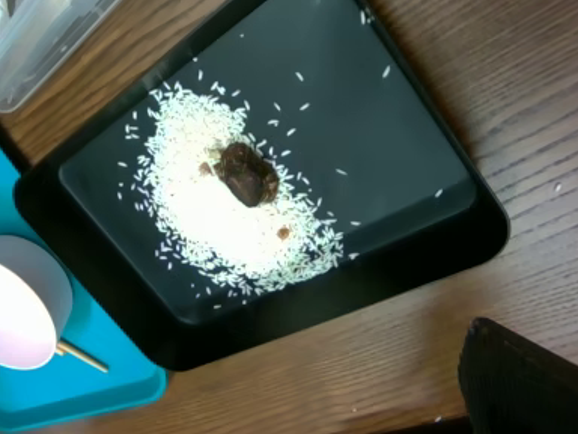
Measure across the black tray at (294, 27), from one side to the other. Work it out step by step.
Real span ≈ 19.6 cm
Opposite edges: (159, 64), (358, 307)
Span in the image = √((358 - 159)² + (307 - 64)²) = 314 px
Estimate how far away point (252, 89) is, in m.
0.293
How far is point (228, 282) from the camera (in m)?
0.365
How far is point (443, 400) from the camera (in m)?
0.355
